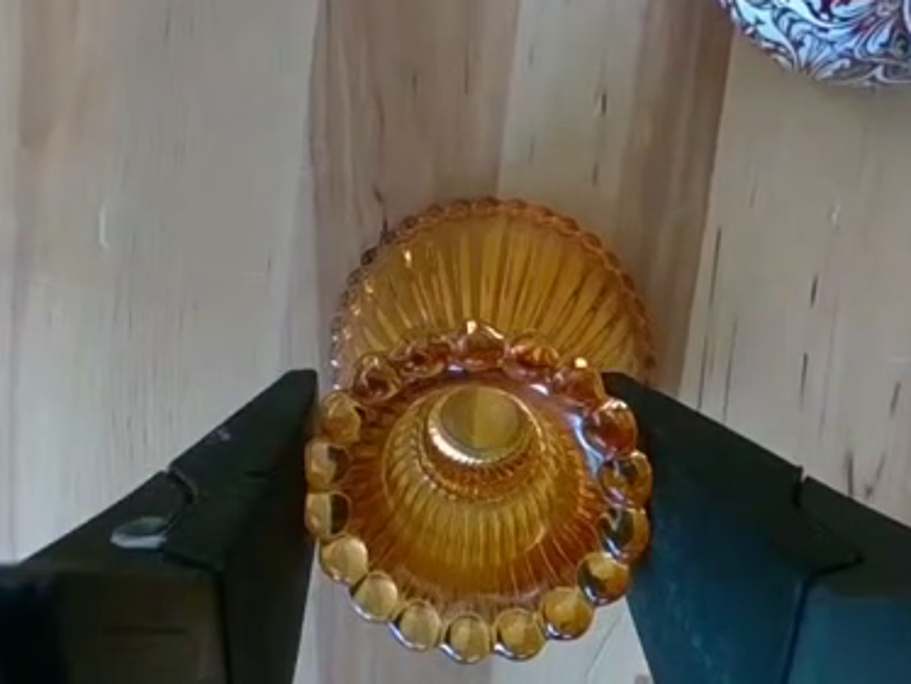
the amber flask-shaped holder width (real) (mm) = 36
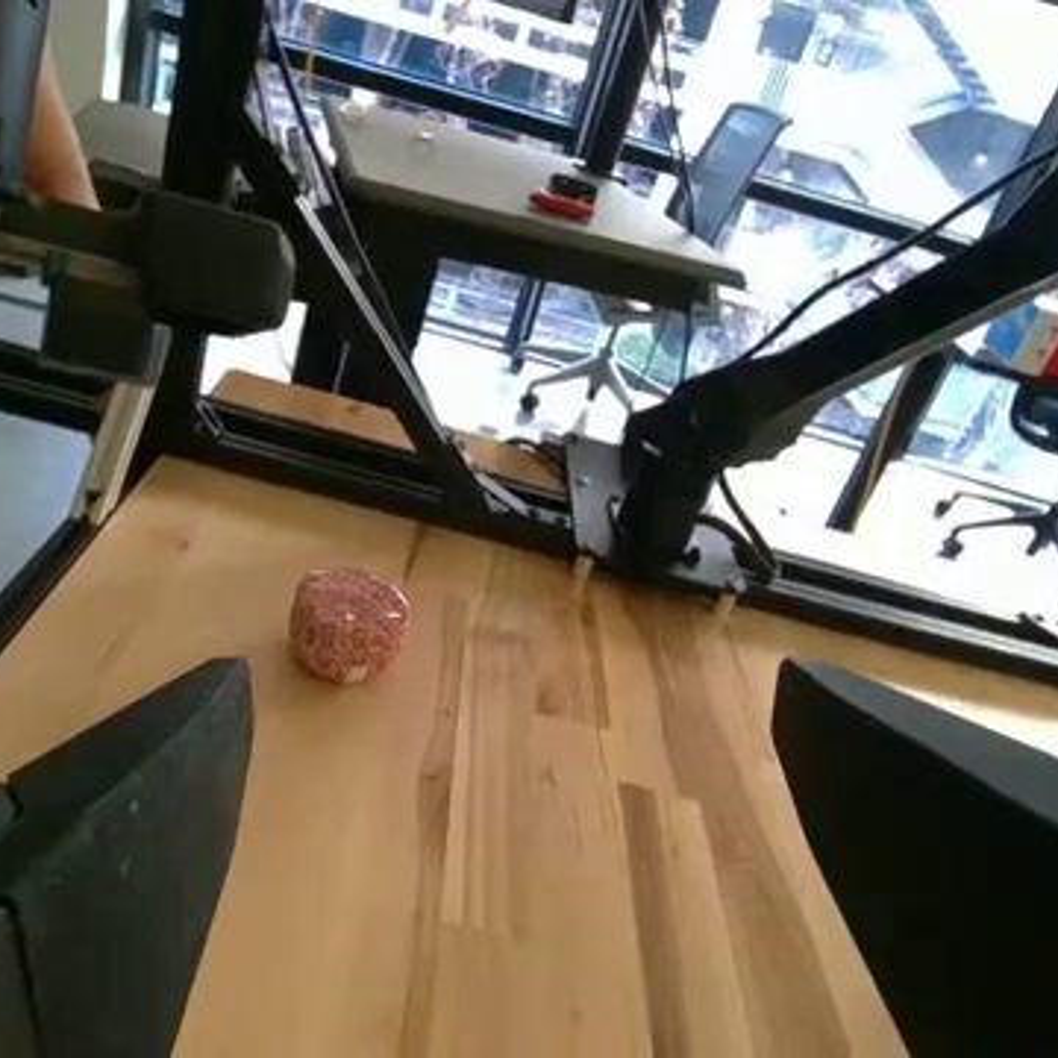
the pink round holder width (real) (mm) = 62
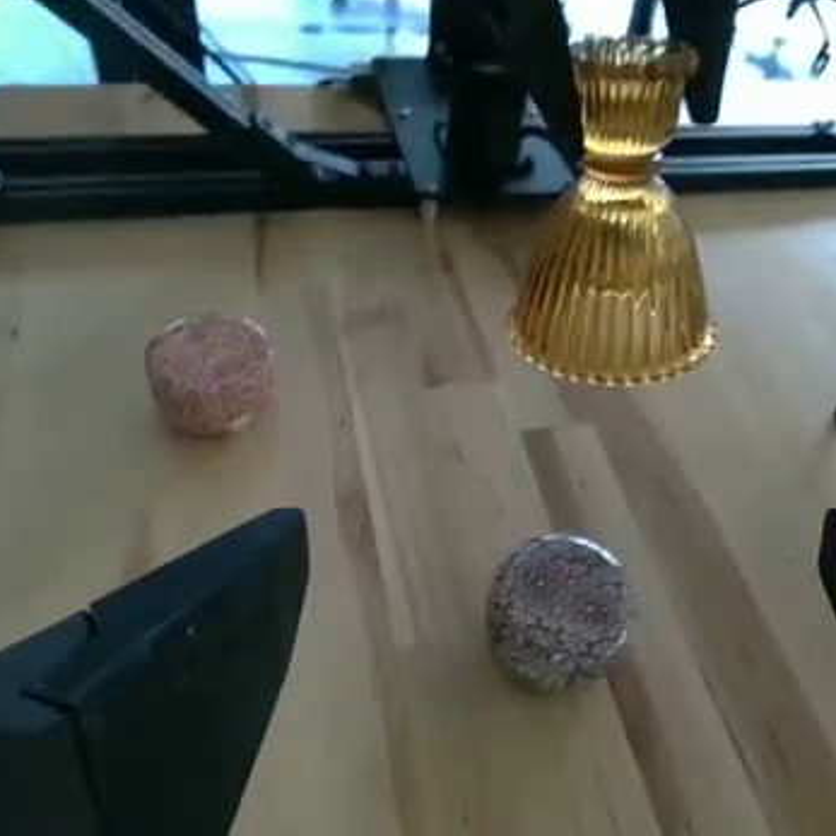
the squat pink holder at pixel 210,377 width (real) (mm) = 59
